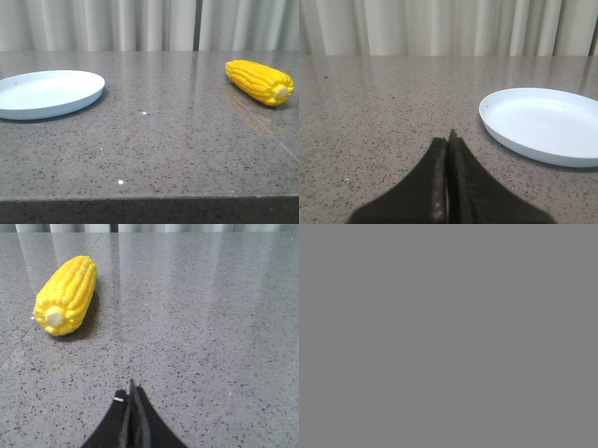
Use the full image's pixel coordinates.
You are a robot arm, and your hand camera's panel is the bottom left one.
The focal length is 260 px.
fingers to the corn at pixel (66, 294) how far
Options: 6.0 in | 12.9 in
6.0 in

